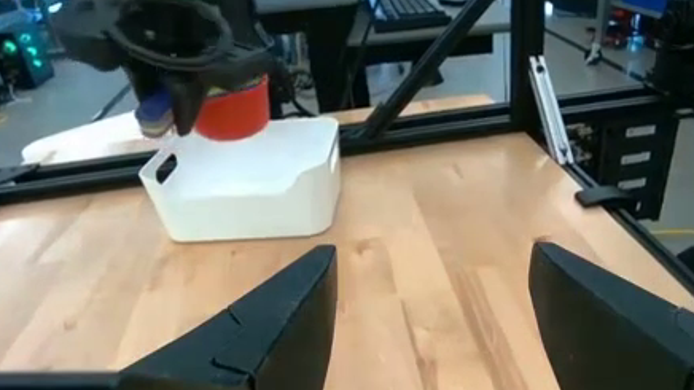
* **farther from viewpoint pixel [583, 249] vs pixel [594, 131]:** pixel [594, 131]
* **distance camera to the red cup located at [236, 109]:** 19.6 inches
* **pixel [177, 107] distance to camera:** 17.8 inches
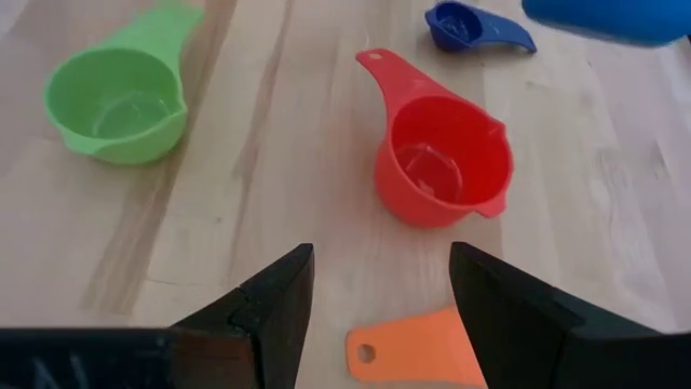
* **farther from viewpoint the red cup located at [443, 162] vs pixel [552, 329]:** the red cup located at [443, 162]
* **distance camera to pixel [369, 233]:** 9.4 inches
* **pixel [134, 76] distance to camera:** 9.0 inches
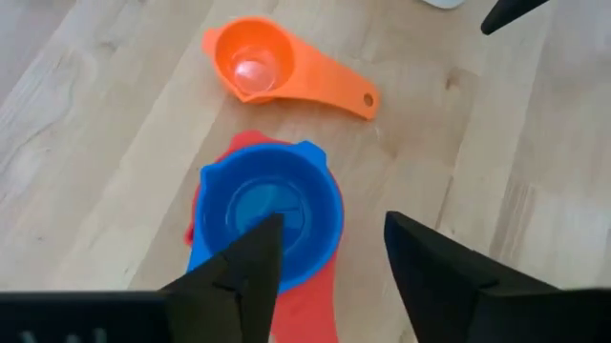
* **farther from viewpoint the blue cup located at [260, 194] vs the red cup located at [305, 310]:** the blue cup
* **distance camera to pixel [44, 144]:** 8.6 inches
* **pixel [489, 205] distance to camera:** 9.6 inches
